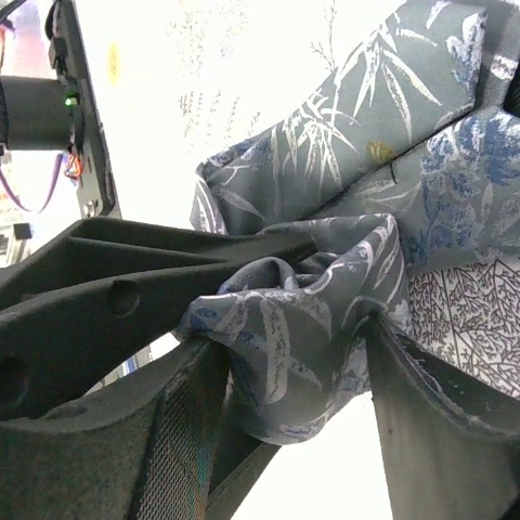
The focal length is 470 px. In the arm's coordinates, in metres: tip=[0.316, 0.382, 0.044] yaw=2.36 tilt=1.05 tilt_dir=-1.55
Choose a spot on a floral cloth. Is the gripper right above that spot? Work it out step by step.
Floral cloth: pixel (445, 200)
Where the gripper would land: (376, 301)
Error right in the picture ~ 0.028 m
Error up in the picture ~ 0.038 m
Picture right, in the arm's axes = (cos(yaw), sin(yaw)) = (cos(2.36), sin(2.36)) = (-0.710, 0.704)
Picture up, in the arm's axes = (-sin(yaw), cos(yaw)) = (-0.704, -0.710)
Move = error right * picture right + error up * picture up = 0.028 * (-0.710, 0.704) + 0.038 * (-0.704, -0.710) = (-0.047, -0.007) m
Target = tip + move = (0.316, 0.382) + (-0.047, -0.007) = (0.269, 0.375) m
Distance to move = sqrt((-0.047)**2 + (-0.007)**2) = 0.048 m
Lined up (within 0.02 m)? 0.048 >= 0.02, so no
